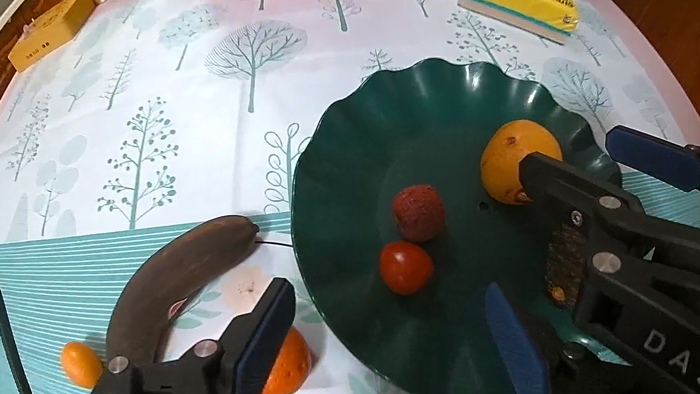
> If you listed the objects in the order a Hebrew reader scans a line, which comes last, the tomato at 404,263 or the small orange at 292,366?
The small orange
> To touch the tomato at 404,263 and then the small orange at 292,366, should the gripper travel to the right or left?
Left
